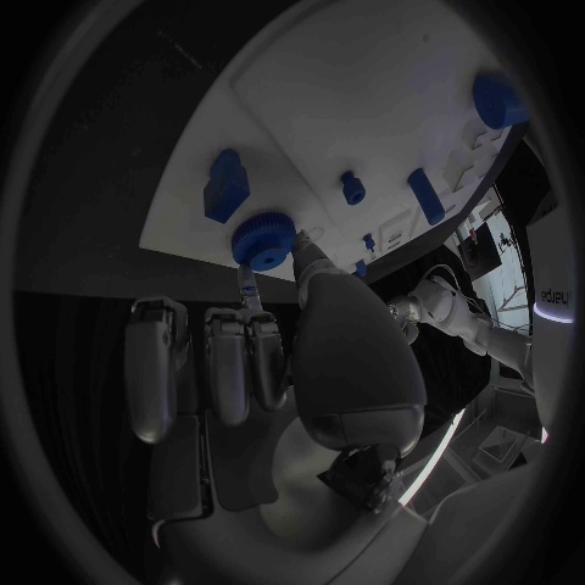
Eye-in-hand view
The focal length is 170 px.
What is the depth value of point (284,149)?
67 millimetres
So how far away from us is point (302,217) in this picture?
143 millimetres
Point (322,233) — depth?
178 millimetres
Is point (322,215) less than 80 millimetres away from where the picture was taken?
no
What is the distance between the camera and point (375,146)?
75 millimetres
Along the viewing direction, how far away is point (287,246)?
141 millimetres
Determine the distance from point (302,217) to point (284,149).
78 millimetres
